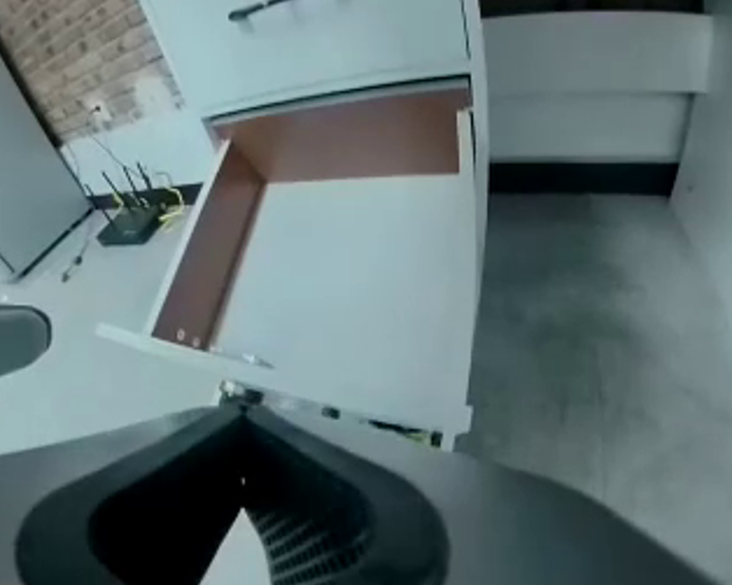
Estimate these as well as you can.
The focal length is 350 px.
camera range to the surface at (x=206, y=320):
386 mm
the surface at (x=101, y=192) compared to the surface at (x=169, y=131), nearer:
the surface at (x=169, y=131)
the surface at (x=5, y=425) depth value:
571 mm
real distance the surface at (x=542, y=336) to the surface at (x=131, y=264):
1089 mm
